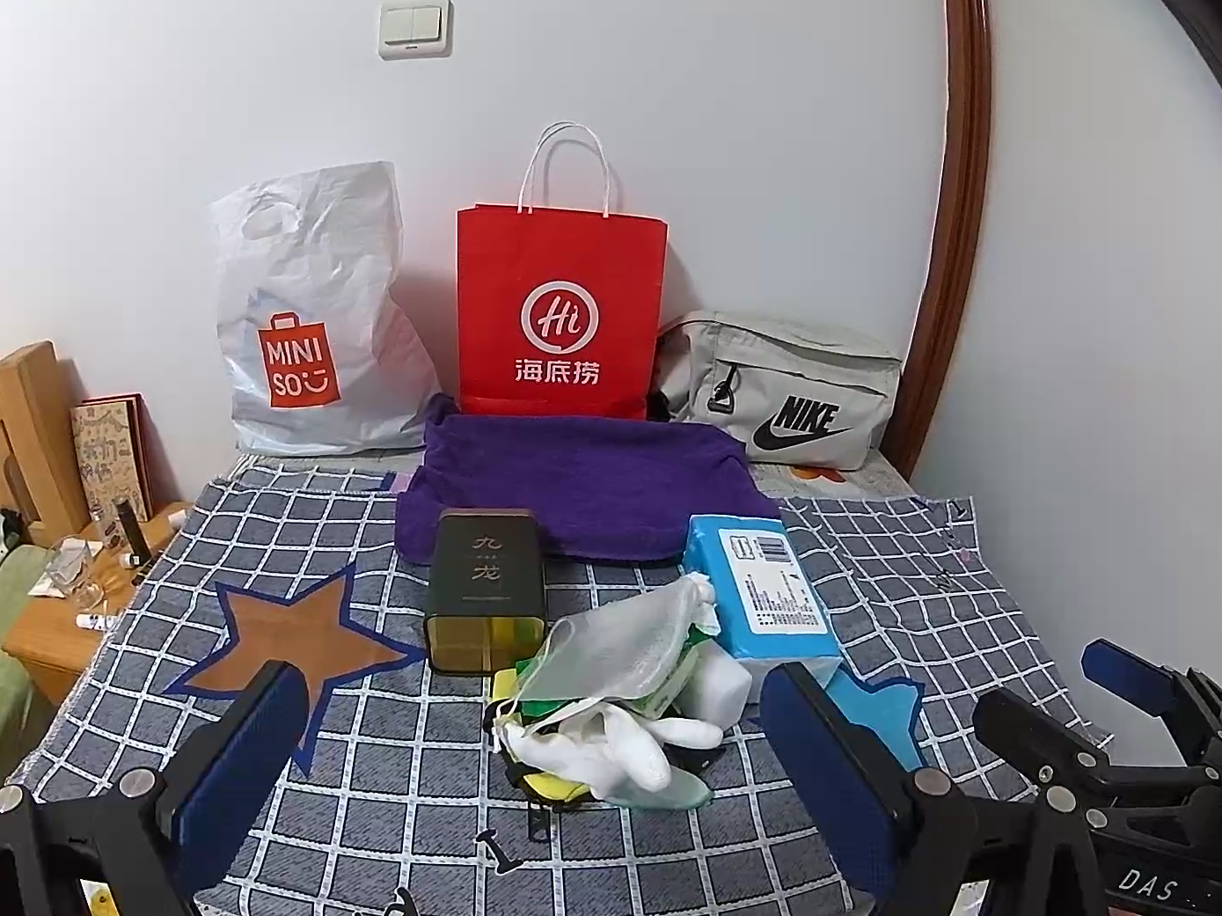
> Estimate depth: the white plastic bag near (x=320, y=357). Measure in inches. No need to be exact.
20
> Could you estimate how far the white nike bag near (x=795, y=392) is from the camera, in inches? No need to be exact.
24
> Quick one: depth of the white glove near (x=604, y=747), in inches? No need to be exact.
10
